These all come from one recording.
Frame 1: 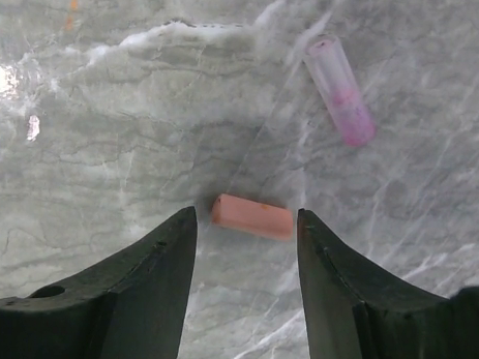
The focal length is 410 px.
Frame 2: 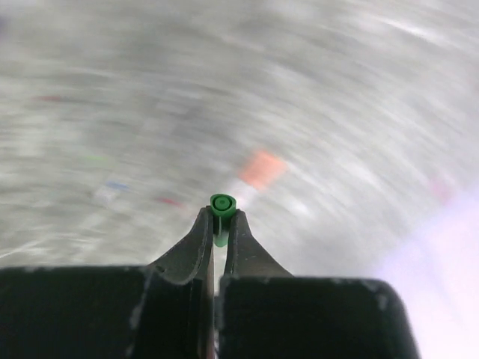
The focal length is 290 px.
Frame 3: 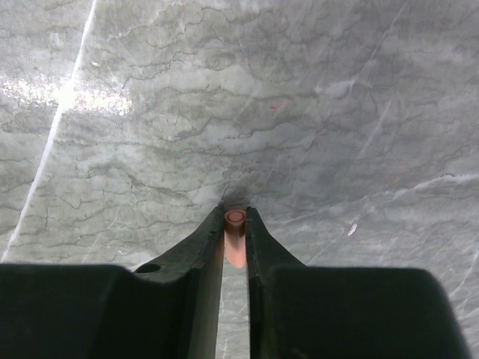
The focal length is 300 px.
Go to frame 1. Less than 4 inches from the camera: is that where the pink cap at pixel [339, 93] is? No
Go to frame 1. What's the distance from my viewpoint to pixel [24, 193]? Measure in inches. It's 5.6 inches away.
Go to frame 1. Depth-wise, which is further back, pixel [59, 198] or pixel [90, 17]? My answer is pixel [59, 198].
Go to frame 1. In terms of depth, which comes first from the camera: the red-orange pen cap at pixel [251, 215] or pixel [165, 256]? The nearer one is pixel [165, 256].
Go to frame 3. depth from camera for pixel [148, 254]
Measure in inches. Maybe 6.3 inches.
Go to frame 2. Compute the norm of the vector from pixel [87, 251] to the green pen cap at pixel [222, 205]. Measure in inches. About 6.4 inches apart.
